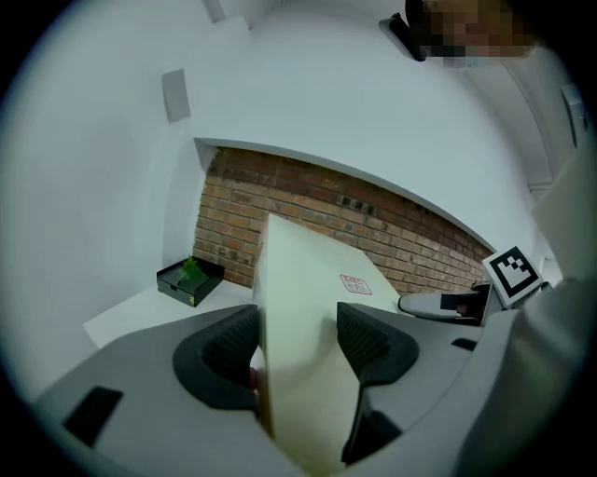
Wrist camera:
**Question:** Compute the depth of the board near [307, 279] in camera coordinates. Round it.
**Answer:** 12 centimetres

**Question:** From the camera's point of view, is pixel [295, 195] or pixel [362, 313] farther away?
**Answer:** Pixel [295, 195]

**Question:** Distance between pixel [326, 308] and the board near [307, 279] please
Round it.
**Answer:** 3 centimetres

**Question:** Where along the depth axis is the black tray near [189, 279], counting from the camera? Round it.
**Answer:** 52 centimetres

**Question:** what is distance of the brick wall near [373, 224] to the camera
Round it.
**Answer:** 70 centimetres

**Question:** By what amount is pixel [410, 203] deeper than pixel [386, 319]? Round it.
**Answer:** 62 centimetres

